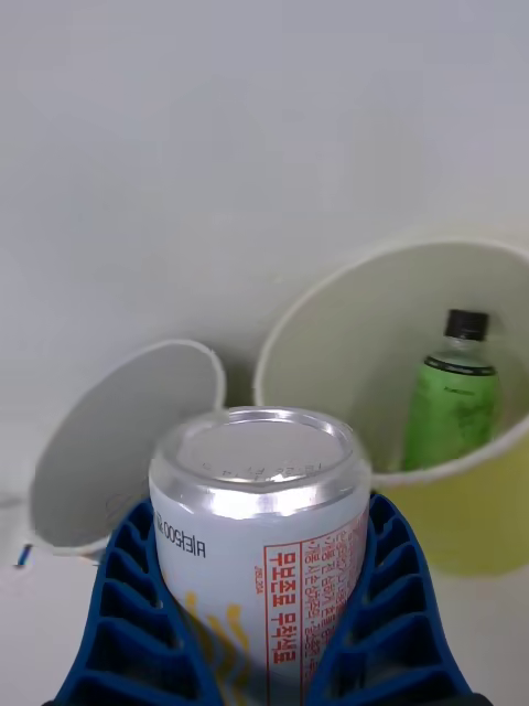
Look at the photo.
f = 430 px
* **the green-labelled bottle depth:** 13.7 in
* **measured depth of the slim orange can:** slim orange can not visible
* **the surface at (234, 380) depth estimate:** 18.8 in
